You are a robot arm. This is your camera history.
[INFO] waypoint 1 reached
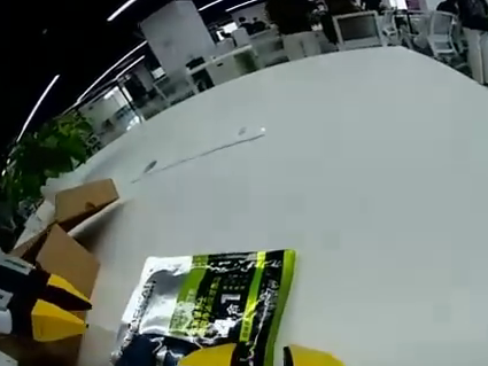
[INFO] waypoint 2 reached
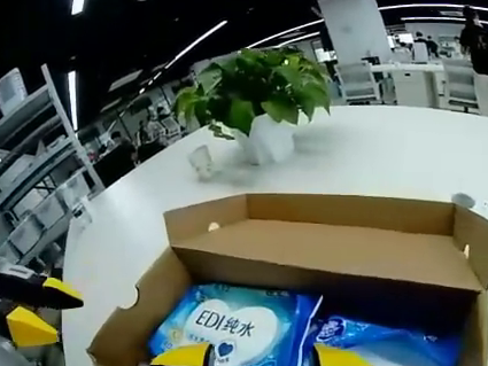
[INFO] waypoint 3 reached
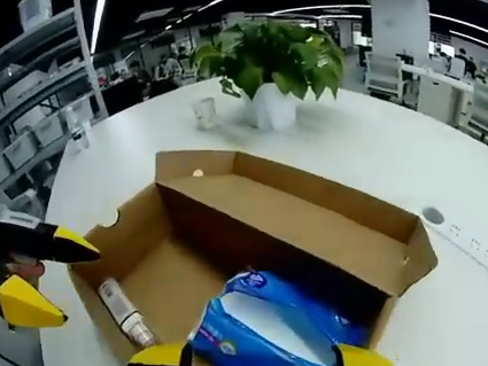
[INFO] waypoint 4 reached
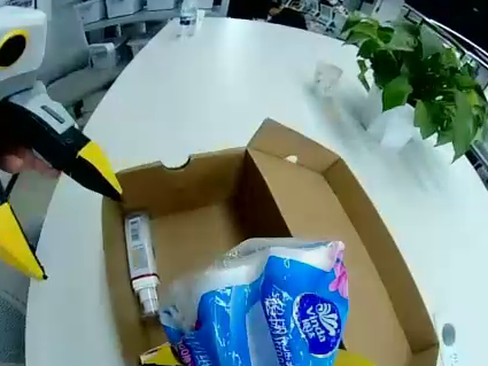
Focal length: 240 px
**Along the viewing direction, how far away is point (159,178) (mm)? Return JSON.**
{"value_mm": 243}

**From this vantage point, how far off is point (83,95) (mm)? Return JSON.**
{"value_mm": 1190}

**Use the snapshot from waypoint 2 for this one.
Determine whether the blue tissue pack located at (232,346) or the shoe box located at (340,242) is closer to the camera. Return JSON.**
{"value": "blue tissue pack"}

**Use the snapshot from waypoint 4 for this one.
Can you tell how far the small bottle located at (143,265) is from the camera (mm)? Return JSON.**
{"value_mm": 219}

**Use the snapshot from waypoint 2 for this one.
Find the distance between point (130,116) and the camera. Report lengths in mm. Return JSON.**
{"value_mm": 5392}

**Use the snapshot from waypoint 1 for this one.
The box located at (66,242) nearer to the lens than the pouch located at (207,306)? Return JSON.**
{"value": false}

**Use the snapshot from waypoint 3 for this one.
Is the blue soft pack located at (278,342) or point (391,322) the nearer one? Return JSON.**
{"value": "blue soft pack located at (278,342)"}

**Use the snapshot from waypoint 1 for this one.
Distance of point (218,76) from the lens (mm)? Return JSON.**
{"value_mm": 2902}

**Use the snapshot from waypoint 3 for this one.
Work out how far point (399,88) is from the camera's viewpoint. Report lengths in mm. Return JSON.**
{"value_mm": 2360}

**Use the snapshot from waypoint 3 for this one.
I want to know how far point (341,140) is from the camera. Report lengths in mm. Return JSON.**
{"value_mm": 531}

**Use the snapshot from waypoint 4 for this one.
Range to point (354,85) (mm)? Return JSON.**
{"value_mm": 729}

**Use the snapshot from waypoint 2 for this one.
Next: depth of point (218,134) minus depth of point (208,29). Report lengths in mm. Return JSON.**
{"value_mm": -3990}

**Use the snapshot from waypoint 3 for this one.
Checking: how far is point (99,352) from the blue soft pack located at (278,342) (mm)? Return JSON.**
{"value_mm": 218}

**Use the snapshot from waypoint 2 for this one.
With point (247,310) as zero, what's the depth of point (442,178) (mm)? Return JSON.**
{"value_mm": 125}

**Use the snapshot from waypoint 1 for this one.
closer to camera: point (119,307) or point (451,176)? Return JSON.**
{"value": "point (451,176)"}

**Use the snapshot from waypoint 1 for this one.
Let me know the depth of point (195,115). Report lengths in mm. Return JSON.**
{"value_mm": 668}

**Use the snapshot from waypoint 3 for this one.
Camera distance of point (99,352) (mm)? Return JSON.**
{"value_mm": 193}

